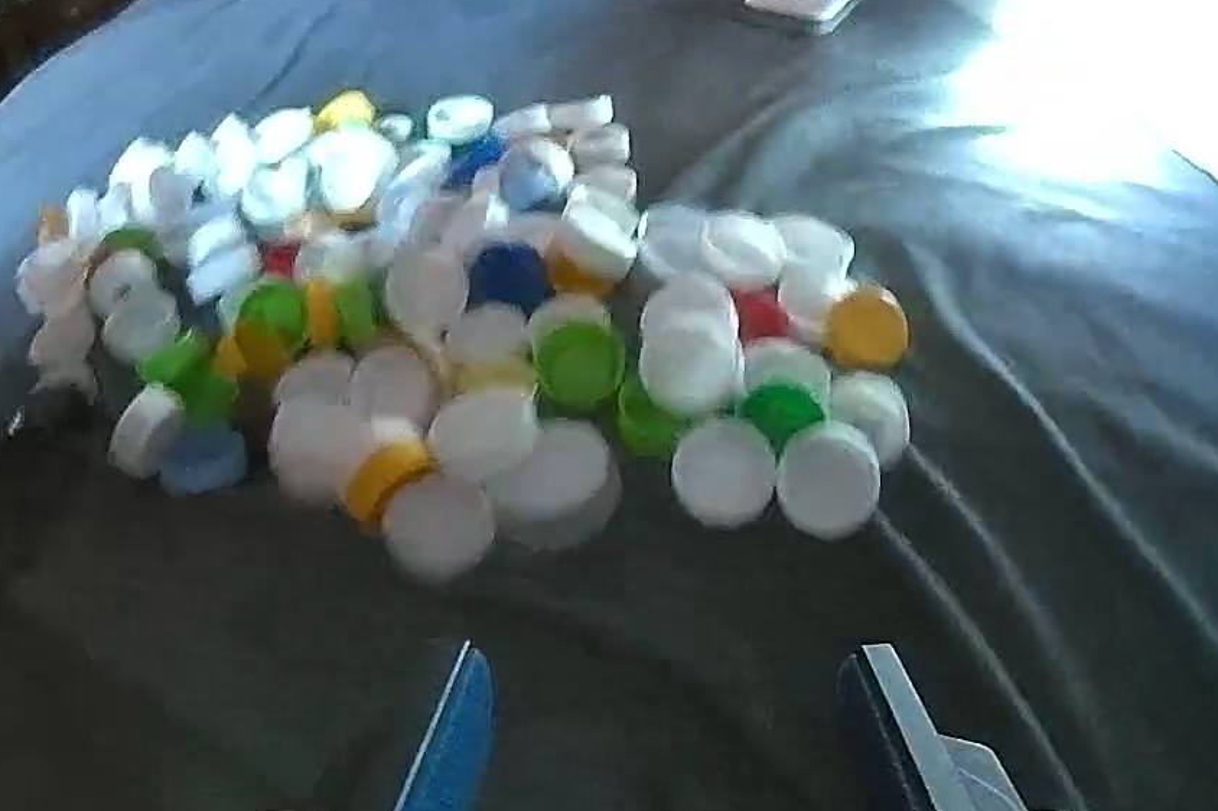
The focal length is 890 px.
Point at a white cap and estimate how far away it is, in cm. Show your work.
Location: (723, 468)
Opposite edges: (723, 417), (723, 527)
Apparent size = 527 - 417 = 110 px
Actual size ~ 3.3 cm
Distance from the camera = focal length * actual size / apparent size = 890 * 3.3 / 110 = 26.7 cm
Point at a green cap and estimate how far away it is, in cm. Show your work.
Location: (579, 364)
Opposite edges: (536, 367), (625, 367)
Apparent size = 625 - 536 = 89 px
Actual size ~ 3.0 cm
Distance from the camera = focal length * actual size / apparent size = 890 * 3.0 / 89 = 30.0 cm
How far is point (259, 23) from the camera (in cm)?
55.5
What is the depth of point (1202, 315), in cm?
34.2
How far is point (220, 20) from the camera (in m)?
0.568
